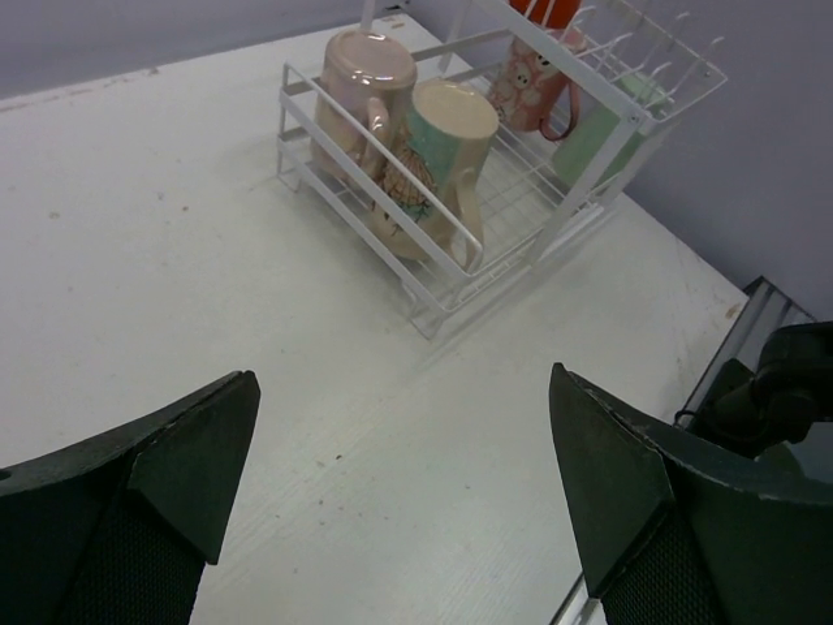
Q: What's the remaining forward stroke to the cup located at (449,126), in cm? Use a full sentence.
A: Projected onto the approach axis, the distance from the fingertips to the cup located at (449,126) comes to 28.5 cm.
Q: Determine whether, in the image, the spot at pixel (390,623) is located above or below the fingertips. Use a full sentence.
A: The spot at pixel (390,623) appears below the fingertips in the image.
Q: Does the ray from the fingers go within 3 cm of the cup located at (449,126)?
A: No.
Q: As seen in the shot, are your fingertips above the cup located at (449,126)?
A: No.
